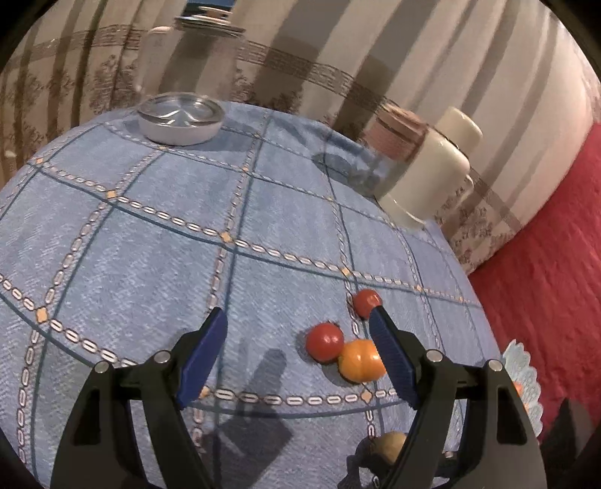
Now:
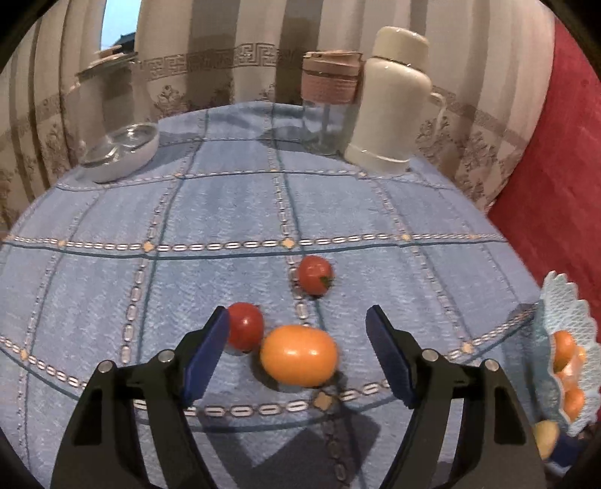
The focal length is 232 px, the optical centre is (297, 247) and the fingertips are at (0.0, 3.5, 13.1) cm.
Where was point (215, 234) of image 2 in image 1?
[290, 245]
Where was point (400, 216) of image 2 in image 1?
[417, 270]
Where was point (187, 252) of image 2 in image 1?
[266, 255]
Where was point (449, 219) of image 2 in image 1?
[447, 281]
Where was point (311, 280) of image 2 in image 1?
[369, 307]
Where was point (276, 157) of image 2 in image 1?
[329, 185]
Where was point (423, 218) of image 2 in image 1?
[431, 276]
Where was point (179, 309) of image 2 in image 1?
[262, 308]
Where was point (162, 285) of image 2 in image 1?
[244, 281]
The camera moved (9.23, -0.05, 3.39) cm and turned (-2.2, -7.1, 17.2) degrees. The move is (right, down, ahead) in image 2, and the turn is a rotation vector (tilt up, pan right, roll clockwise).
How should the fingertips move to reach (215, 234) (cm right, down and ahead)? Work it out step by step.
In image 1: (290, 245)
Lens distortion: small
Corrected for the turn = (290, 245) rotated by (2.2, 7.1, -17.2) degrees = (317, 234)
Parallax in x = 317 - 215 = 102 px
Pixels from centre = 317 - 297 = 20 px
Depth = (focal length * move right - pixels from centre * move ahead) / parallax = (232 * 9.23 - 20 * 3.39) / 102 = (2141.36 - 67.8) / 102 = 2073.56 / 102 = 20.3 cm
Right of the camera ~ -7.6 cm
Down from the camera ~ -1.3 cm
From the fingertips = (right, down, depth) - fingertips = (-7.6, -1.3, 20.3) - (0.0, 3.5, 13.1) = (-7.6, -4.8, 7.2) cm
Is that point where the fingertips would close? no
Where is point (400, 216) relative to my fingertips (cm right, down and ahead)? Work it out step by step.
In image 1: (417, 270)
Lens distortion: too large to triangulate
Estimated depth ~ 25.0 cm
Right of the camera ~ 12.0 cm
Down from the camera ~ -3.7 cm
From the fingertips = (right, down, depth) - fingertips = (12.0, -3.7, 25.0) - (0.0, 3.5, 13.1) = (12.0, -7.2, 11.9) cm
Is that point where the fingertips would close? no
